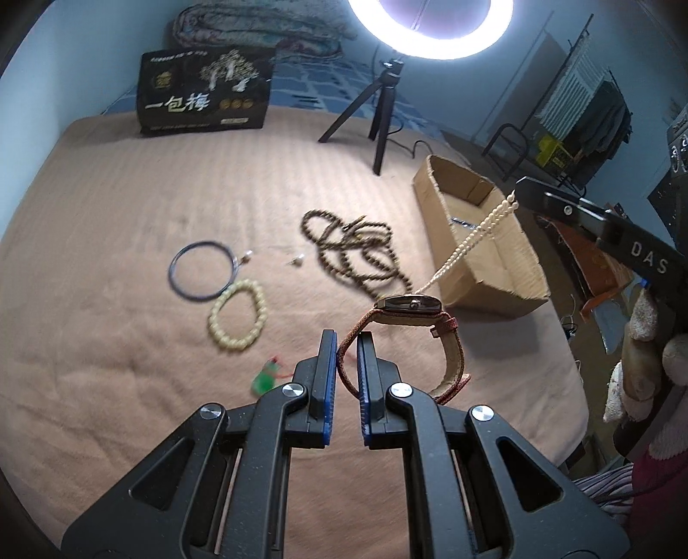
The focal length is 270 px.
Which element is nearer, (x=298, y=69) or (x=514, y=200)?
(x=514, y=200)

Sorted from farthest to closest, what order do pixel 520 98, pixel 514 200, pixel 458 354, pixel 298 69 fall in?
1. pixel 520 98
2. pixel 298 69
3. pixel 514 200
4. pixel 458 354

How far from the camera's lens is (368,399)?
7.3 cm

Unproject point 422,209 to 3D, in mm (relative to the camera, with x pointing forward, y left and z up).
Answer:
(388, -119, 96)

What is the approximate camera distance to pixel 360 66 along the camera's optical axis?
43.09 inches

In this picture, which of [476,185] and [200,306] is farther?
[476,185]

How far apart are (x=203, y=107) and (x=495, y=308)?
20.76 inches

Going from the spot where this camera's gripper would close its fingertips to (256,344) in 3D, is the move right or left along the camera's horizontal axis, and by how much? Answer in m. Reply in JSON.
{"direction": "left", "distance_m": 0.076}

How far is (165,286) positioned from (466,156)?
190.9 centimetres

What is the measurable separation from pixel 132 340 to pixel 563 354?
0.609 metres

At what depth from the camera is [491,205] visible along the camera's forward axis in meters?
0.438

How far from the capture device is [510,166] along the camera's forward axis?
1824 mm

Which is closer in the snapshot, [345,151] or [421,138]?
[345,151]

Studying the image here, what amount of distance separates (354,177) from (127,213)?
332mm

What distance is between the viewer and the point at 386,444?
64mm

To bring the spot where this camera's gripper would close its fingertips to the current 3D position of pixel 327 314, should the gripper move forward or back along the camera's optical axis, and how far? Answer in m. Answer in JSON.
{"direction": "forward", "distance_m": 0.122}

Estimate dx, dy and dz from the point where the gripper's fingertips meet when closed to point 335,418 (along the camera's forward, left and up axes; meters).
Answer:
(0.068, 0.008, -0.088)

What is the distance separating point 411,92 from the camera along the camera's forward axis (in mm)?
1480

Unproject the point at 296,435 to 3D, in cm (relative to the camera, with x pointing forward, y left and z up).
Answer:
(6.2, 1.3, -4.5)

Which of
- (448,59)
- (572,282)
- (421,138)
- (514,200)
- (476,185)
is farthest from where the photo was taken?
(572,282)

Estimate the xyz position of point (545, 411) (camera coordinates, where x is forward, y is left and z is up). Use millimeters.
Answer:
(259, -287, -201)

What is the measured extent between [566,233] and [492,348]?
5.076ft

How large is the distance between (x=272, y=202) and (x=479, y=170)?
167.6 centimetres

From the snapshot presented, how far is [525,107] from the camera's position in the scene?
1.554m

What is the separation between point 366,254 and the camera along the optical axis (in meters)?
0.307

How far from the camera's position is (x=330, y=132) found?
43.2cm

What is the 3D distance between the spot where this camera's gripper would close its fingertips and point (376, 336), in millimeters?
130
